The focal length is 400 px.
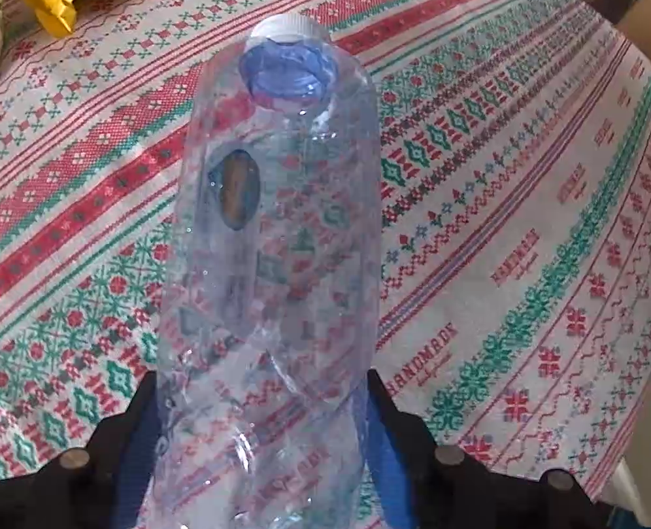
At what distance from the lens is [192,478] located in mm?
84

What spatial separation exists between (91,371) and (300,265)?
0.307 feet

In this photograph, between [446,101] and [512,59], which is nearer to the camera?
[446,101]

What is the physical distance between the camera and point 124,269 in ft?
0.471

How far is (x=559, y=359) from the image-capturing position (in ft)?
0.556

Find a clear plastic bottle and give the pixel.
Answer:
[270, 273]

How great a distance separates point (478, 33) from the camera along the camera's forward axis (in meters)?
0.225

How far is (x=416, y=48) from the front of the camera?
20.8 cm

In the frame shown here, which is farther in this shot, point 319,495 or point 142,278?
point 142,278

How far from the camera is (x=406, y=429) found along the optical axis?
0.092 metres

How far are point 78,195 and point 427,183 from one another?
0.515 ft

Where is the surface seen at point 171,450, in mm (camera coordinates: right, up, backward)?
(-38, -47, -89)

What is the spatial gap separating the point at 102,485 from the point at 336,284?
0.248 feet

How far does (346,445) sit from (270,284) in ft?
0.152

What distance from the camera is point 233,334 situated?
3.68 inches

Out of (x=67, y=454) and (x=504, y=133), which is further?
(x=504, y=133)

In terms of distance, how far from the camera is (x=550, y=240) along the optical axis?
0.187 meters

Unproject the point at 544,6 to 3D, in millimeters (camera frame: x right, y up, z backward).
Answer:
(202, 222, -259)
